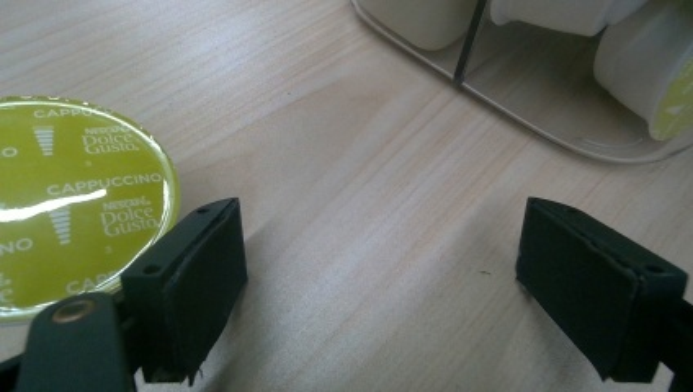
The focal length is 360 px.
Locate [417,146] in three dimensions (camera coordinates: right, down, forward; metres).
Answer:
(0.025, -0.018, 0.127)

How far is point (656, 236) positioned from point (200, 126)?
15.7 centimetres

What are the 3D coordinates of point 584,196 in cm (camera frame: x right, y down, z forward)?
(7.9, 0.0, 11.7)

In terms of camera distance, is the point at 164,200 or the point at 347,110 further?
the point at 347,110

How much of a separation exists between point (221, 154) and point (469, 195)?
8.6 cm

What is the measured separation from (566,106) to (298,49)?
0.109 meters

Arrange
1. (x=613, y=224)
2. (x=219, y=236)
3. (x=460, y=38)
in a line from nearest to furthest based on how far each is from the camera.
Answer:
1. (x=219, y=236)
2. (x=613, y=224)
3. (x=460, y=38)

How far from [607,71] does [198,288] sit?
139 mm

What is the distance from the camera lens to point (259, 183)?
11.9 centimetres

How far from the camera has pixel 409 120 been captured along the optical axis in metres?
0.132

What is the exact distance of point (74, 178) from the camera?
0.083 m

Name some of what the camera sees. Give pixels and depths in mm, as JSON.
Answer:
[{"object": "yellow-green coffee capsule", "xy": [71, 214], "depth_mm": 81}]

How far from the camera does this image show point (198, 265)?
0.223 ft

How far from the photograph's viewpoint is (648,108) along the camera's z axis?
0.354 feet

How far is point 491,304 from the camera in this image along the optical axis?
0.100 meters

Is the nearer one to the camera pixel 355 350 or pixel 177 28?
pixel 355 350

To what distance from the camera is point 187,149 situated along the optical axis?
12.5 cm

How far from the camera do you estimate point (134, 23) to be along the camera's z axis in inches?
6.23
